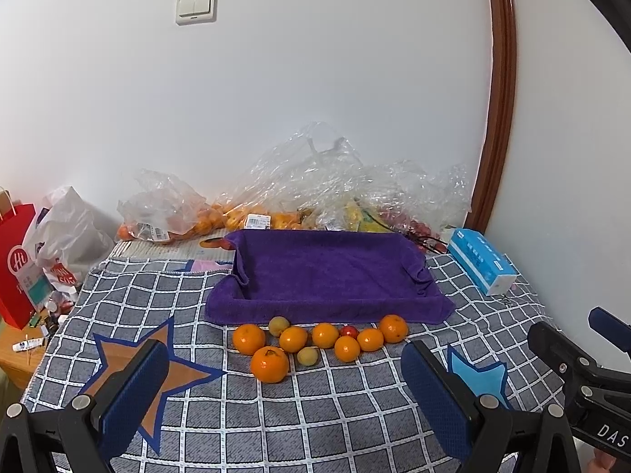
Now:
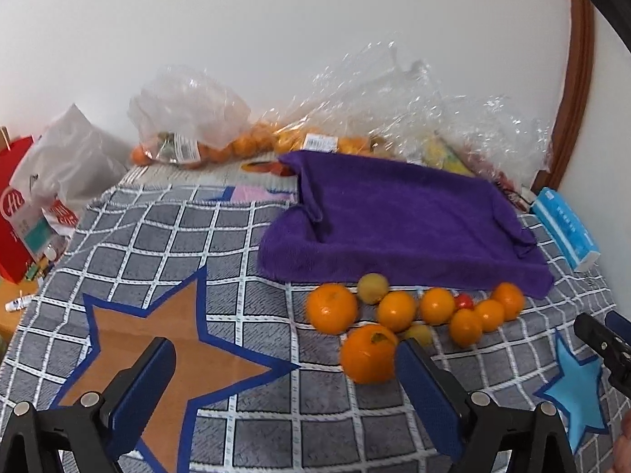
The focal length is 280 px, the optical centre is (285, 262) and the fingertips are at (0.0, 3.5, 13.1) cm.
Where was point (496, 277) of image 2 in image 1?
[384, 311]
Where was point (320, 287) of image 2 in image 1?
[240, 327]
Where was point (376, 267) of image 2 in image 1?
[280, 313]
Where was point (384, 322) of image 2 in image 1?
[282, 346]
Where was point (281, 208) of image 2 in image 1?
[224, 275]
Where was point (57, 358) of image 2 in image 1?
[78, 372]
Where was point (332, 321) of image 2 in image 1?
[247, 346]
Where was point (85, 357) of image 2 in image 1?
[98, 370]
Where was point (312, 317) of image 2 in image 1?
[235, 344]
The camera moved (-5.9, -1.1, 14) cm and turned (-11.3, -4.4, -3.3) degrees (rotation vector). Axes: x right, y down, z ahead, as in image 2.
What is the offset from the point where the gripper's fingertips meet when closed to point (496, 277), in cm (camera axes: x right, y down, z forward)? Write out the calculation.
Match in image 1: (384, 311)
Lens distortion: too large to triangulate
Estimated depth ≈ 24.0 cm
Right of the camera ≈ 23.0 cm
Down from the camera ≈ 1.5 cm
Offset = (right, down, depth) - fingertips = (23.0, 1.5, 24.0) - (0.0, 3.5, 13.1) = (23.0, -2.0, 10.9) cm
Between the fingers? no
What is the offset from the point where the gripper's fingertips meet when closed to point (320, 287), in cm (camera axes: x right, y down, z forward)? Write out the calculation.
Match in image 1: (240, 327)
Lens distortion: small
With the camera's turn undone = (240, 327) rotated by (11.3, 4.4, 3.3) degrees = (261, 268)
Disparity in x = 261 - 320 = -59 px
Pixels from centre = 261 - 285 = -24 px
Depth = (focal length × move right - pixels from centre × move ahead) / disparity = (280 × (-5.9) - (-24) × 14) / (-59) = (-1652 - (-336)) / (-59) = -1316 / (-59) = 22.3 cm
Right of the camera = (x - centre x) × depth / focal length = (320 - 285) × 22.3 / 280 = 2.8 cm
Down from the camera = (y - centre y) × depth / focal length = (287 - 262) × 22.3 / 280 = 2.0 cm
Offset = (right, down, depth) - fingertips = (2.8, 2.0, 22.3) - (0.0, 3.5, 13.1) = (2.8, -1.5, 9.2) cm
Between the fingers? no
